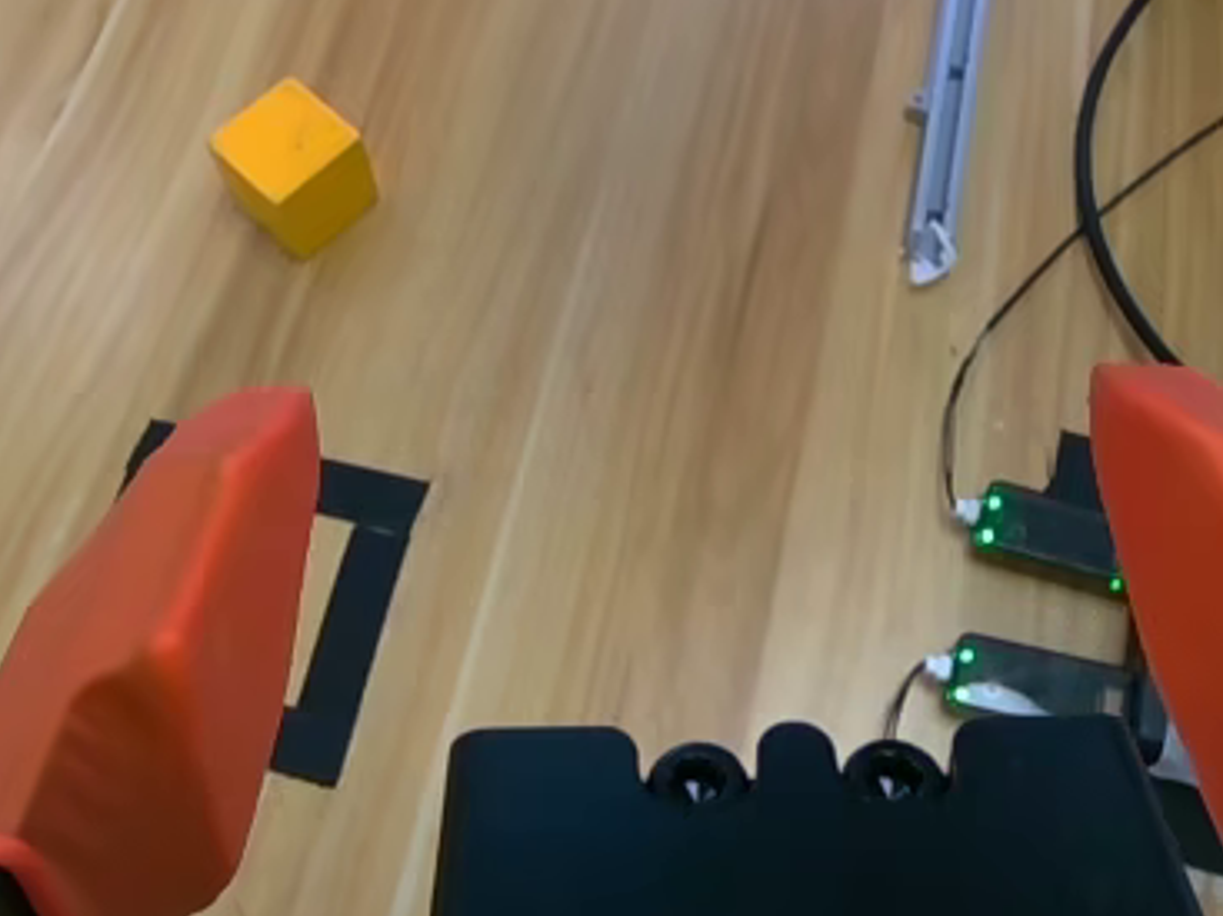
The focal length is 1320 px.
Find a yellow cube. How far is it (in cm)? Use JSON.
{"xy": [291, 158], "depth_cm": 45.3}
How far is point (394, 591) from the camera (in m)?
0.42
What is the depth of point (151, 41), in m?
0.53
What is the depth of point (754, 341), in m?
0.46
